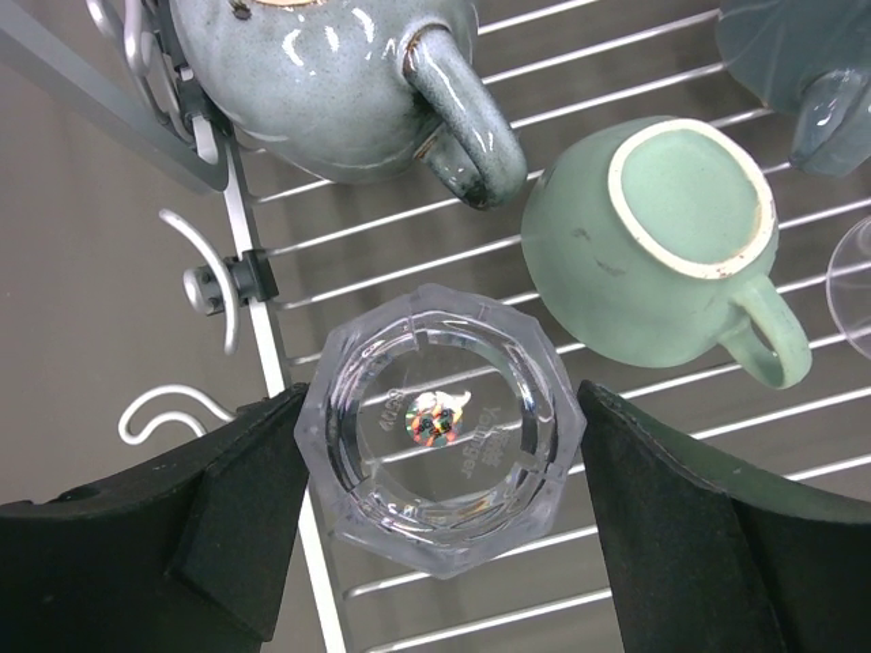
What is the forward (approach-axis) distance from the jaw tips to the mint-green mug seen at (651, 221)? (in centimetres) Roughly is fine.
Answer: 4 cm in the pointing direction.
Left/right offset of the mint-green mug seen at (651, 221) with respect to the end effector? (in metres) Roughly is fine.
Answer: Something like 0.06 m to the right.
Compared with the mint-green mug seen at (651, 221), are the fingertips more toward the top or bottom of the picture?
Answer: The fingertips are closer to the bottom edge than the mint-green mug seen at (651, 221).
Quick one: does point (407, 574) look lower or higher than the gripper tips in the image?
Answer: Point (407, 574) is lower in the image.
